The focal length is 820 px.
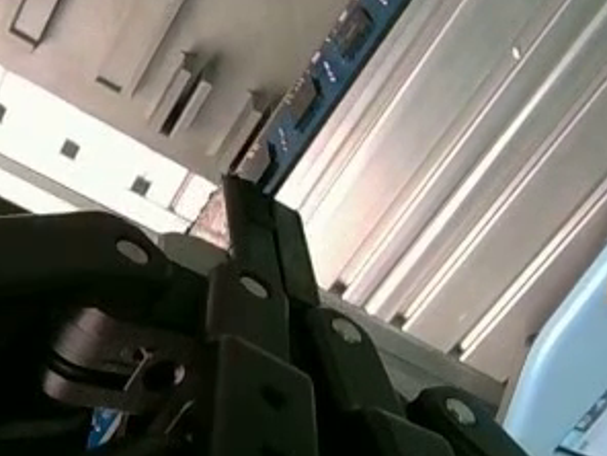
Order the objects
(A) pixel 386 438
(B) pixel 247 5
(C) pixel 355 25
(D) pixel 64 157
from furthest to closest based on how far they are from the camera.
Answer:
(D) pixel 64 157 > (B) pixel 247 5 > (C) pixel 355 25 > (A) pixel 386 438

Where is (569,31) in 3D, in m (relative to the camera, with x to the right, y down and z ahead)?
(0.118, -0.087, 0.392)

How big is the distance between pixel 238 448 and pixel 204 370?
17 mm

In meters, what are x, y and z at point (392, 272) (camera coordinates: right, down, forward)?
(0.046, 0.024, 0.442)

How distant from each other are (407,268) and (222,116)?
12.9cm

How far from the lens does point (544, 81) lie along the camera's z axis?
1.316 ft

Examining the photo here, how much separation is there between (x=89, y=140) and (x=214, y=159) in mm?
63

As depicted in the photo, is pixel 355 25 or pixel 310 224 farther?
pixel 310 224

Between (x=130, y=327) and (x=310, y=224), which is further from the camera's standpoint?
(x=310, y=224)

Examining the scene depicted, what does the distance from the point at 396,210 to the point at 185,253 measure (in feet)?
0.984

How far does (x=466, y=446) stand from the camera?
0.397 ft

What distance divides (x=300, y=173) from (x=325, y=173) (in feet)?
0.040

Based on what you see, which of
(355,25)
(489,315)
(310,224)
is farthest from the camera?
(489,315)

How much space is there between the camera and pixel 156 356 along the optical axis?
0.371 feet

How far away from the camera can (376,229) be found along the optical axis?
43.0cm

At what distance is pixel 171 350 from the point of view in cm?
11.4

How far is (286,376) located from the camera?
10.1 cm

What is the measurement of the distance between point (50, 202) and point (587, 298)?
0.878 feet

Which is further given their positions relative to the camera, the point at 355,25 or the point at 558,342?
the point at 558,342

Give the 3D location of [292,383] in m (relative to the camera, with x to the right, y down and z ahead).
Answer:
(-0.002, 0.019, 0.101)

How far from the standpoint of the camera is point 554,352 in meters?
0.417

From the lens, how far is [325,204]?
1.378ft

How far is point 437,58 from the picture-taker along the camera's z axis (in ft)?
1.286
